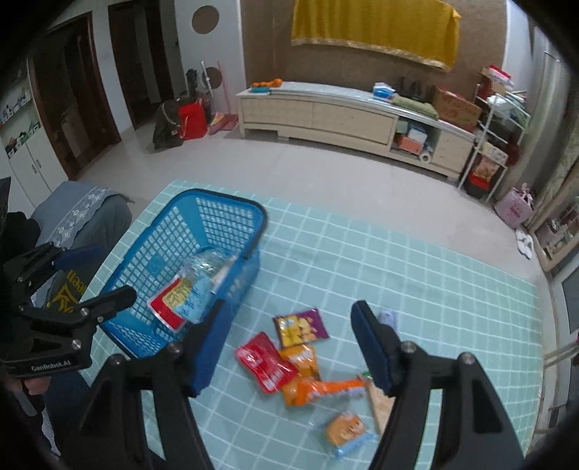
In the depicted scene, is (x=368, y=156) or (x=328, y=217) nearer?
(x=328, y=217)

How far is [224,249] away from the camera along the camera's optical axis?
412 mm

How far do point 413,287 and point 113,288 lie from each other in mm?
498

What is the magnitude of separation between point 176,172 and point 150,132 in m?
1.215

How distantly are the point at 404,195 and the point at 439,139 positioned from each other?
1.670 ft

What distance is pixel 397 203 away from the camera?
1136 millimetres

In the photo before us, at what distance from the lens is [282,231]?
0.443 meters

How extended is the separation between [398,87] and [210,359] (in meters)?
1.827

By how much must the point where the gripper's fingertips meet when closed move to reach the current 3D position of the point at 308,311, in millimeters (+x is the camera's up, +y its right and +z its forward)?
(-68, 26, 207)

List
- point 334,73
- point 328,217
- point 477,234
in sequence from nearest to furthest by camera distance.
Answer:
point 328,217 → point 477,234 → point 334,73

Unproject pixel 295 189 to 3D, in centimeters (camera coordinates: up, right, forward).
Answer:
(30.2, 2.8, 119.6)

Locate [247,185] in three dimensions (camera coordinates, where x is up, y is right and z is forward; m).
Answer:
(0.341, -0.250, 1.230)

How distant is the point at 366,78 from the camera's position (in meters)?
1.224

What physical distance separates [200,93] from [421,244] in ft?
6.456

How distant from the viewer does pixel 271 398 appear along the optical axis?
261 mm

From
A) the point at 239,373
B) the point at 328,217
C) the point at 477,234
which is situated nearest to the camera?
the point at 239,373

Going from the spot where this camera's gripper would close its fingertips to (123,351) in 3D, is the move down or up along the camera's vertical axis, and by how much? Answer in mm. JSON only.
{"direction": "down", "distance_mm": 88}

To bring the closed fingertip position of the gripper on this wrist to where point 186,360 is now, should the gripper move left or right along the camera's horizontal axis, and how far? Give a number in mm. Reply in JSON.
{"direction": "left", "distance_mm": 38}

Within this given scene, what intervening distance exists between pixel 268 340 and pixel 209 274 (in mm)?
138

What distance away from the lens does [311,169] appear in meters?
1.304

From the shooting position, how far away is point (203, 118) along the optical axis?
1561 millimetres

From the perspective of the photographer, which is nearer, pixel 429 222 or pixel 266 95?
pixel 429 222

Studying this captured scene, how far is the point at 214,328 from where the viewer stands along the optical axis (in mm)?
89

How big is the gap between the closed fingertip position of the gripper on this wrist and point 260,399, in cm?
23.1

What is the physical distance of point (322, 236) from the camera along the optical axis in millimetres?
436

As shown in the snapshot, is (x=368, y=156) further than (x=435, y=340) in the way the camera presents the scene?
Yes

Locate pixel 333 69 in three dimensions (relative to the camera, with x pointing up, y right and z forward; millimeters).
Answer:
(1309, 318, 1250)
